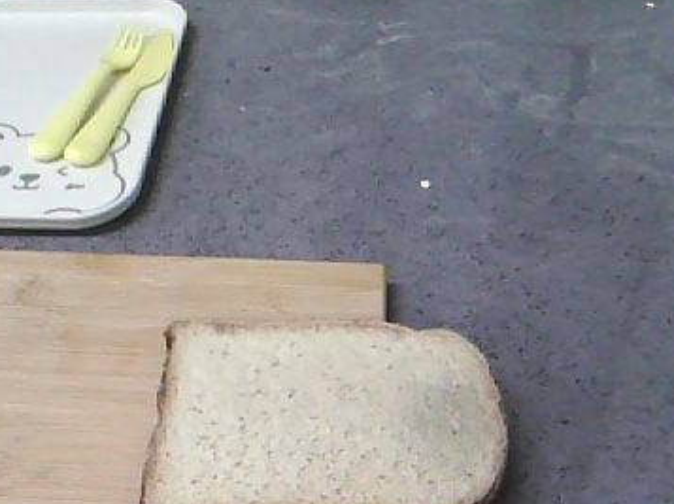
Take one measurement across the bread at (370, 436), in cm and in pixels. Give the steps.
True span ≈ 13.7 cm
Edges: (151, 436), (506, 436)
Apparent span = 506 - 151 = 355 px
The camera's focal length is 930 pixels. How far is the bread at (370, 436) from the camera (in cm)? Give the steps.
Distance from the camera = focal length * true span / apparent span = 930 * 13.7 / 355 = 35.9 cm
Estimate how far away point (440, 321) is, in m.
0.448
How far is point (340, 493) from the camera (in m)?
0.342
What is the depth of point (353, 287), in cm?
44.3
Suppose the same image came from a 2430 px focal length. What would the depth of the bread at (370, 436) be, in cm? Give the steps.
Distance from the camera = focal length * true span / apparent span = 2430 * 13.7 / 355 = 93.8 cm
